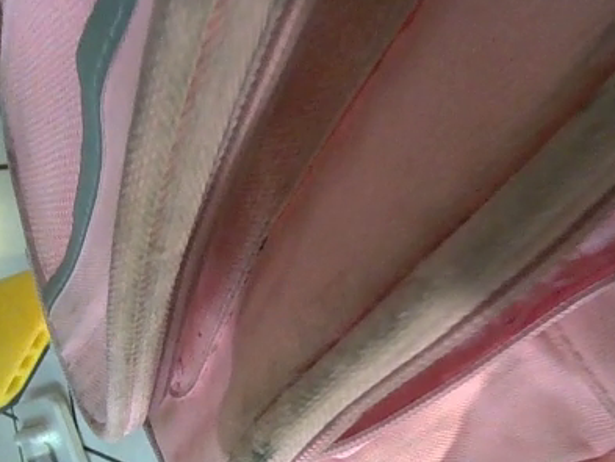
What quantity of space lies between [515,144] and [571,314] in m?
0.04

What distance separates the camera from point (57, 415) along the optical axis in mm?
439

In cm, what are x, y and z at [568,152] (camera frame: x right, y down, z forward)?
(4.2, -1.2, 9.7)

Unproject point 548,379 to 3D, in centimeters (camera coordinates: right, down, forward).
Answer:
(5.3, 3.3, 13.0)

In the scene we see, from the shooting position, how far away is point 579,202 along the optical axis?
0.10 metres

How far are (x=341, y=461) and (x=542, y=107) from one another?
0.319 ft

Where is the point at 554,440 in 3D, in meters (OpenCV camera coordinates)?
(0.056, 0.047, 0.132)

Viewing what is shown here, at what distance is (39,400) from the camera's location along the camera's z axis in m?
0.45

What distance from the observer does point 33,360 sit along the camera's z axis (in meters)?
0.28

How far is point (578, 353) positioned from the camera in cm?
12.6

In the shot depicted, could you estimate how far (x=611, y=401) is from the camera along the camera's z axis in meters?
0.12

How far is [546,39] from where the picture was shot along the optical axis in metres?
0.10

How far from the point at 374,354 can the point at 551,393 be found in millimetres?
49

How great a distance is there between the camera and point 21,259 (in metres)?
0.45

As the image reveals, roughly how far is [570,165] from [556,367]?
0.175 ft

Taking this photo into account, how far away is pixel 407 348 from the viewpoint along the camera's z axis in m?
0.11
